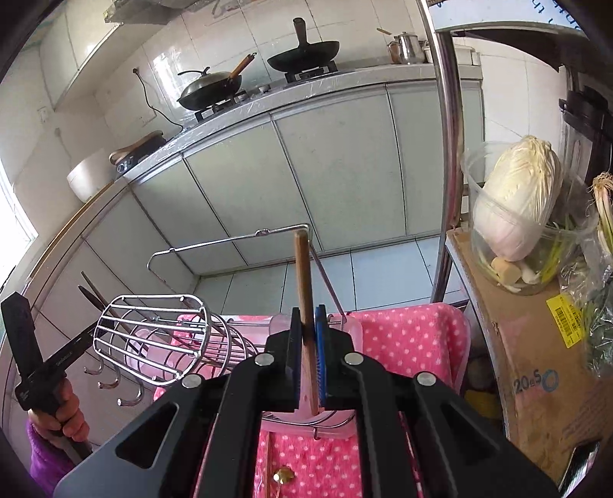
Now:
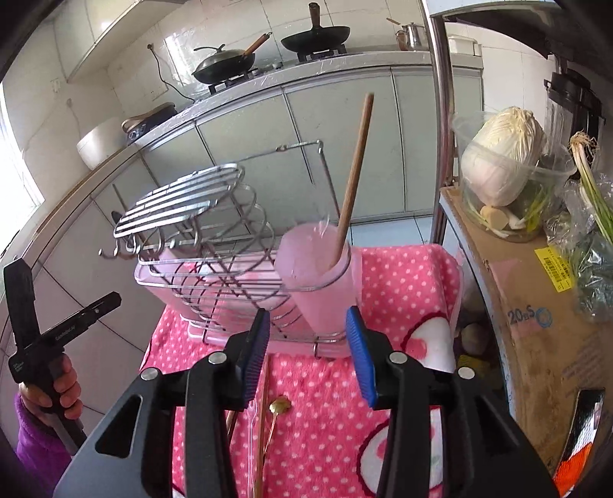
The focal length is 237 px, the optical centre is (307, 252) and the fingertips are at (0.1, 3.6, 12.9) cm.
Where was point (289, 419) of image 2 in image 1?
[293, 487]
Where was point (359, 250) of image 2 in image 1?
[359, 317]
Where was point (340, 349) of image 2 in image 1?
[339, 432]
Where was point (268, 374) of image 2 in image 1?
[270, 446]
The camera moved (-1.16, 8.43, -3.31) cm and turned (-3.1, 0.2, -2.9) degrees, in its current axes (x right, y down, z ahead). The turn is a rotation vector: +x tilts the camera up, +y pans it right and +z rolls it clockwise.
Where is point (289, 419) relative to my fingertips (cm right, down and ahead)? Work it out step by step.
Same point in image 1: (293, 487)
Lens distortion: too large to triangulate
Estimated depth ~ 23.6 cm
Right of the camera ~ -2.2 cm
Down from the camera ~ 20.4 cm
From the fingertips = (right, down, depth) - fingertips = (-2.2, 20.4, 23.6) - (0.1, 3.6, 12.9) = (-2.3, 16.8, 10.7) cm
Between the fingers? no
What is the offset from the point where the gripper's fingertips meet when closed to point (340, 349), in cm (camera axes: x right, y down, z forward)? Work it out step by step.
Same point in image 1: (339, 432)
Lens distortion: too large to triangulate
Estimated depth ~ 25.6 cm
Right of the camera ~ 3.8 cm
Down from the camera ~ 11.2 cm
From the fingertips = (right, down, depth) - fingertips = (3.8, 11.2, 25.6) - (0.1, 3.6, 12.9) = (3.7, 7.6, 12.7) cm
Between the fingers? no
